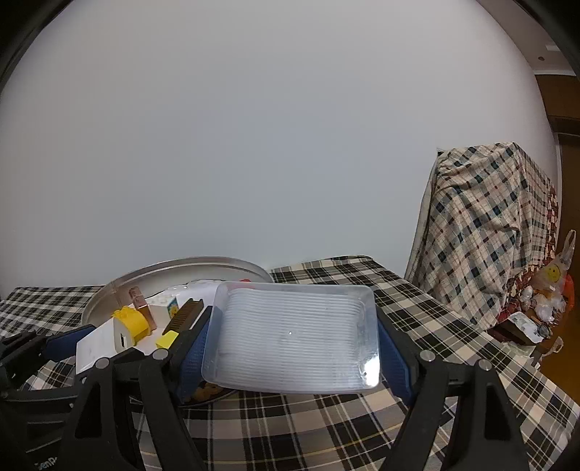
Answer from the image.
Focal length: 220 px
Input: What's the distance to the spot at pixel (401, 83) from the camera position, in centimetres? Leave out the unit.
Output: 42
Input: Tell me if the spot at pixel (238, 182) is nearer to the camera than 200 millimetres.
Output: No.
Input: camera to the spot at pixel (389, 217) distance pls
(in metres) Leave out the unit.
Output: 0.53
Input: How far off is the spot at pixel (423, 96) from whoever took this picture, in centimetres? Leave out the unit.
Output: 44
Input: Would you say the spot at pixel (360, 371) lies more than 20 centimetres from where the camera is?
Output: No.
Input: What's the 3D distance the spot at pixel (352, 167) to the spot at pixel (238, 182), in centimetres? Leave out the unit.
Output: 25
